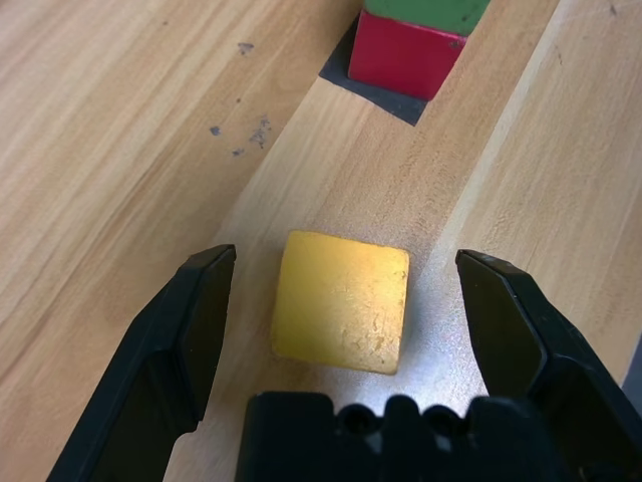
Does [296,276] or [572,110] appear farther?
[572,110]

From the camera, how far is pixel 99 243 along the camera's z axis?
0.16 metres

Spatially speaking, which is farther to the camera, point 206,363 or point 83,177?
point 83,177

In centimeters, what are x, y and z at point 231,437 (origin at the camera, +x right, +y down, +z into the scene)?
(-3.3, 7.1, 14.4)

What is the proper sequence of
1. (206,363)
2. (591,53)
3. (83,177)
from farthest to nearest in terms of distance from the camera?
(591,53), (83,177), (206,363)

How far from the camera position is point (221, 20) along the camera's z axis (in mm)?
180

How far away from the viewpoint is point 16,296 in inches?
5.91

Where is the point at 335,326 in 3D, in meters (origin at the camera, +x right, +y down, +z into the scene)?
(0.004, 0.024, 0.116)

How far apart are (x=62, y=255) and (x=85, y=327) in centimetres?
3.0

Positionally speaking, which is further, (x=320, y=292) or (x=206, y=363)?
(x=320, y=292)

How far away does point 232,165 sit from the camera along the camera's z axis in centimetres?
16.5

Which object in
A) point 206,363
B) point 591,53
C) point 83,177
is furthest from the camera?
point 591,53

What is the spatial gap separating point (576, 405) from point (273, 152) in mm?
135

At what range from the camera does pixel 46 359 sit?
0.15 metres

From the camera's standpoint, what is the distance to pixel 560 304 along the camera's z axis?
0.16 m

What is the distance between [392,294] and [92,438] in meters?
0.08

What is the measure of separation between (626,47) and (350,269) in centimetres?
18.4

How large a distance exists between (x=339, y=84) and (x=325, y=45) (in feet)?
0.07

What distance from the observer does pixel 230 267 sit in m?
0.12

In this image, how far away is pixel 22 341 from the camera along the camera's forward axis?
14.7 cm

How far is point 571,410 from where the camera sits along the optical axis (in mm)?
76

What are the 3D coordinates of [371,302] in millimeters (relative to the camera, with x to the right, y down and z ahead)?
(15, 18, 118)

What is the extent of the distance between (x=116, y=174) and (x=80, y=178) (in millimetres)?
15
